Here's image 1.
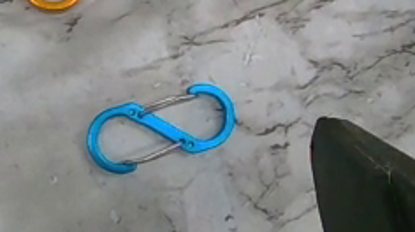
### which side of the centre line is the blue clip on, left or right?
Left

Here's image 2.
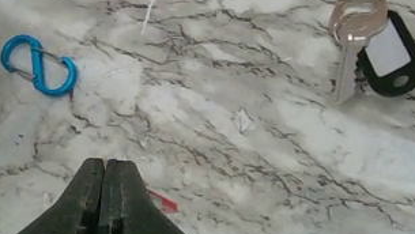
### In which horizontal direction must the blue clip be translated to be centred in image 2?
Right

